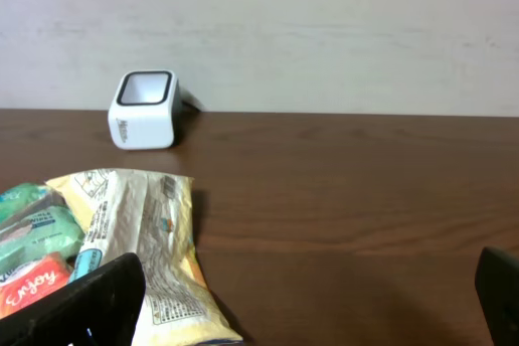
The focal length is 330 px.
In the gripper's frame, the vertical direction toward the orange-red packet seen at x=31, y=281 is down.
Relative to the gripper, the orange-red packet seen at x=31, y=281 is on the left.
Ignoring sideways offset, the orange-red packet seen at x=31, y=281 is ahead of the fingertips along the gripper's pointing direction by 10.4 centimeters.
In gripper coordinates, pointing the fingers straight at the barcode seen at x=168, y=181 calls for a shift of 13.7 centimeters to the left and 7.9 centimeters down.
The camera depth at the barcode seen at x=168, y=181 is 32.3 centimeters.
